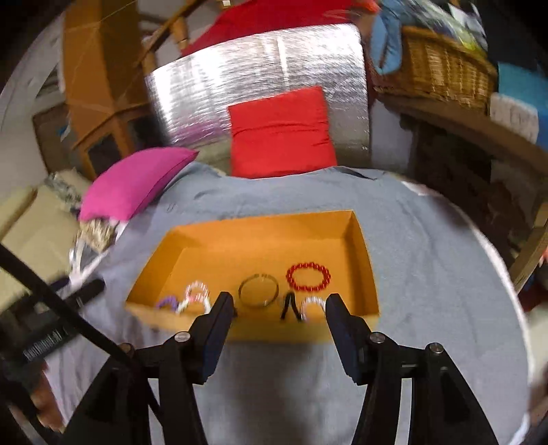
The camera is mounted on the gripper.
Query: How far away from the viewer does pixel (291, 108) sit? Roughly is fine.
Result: 28 inches
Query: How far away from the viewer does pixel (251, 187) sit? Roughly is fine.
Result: 24 inches
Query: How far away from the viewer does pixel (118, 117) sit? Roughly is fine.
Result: 24 inches
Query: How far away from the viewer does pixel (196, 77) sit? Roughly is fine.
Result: 27 inches
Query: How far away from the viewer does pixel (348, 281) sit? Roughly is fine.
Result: 12 inches
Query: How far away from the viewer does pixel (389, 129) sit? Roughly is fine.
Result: 31 inches
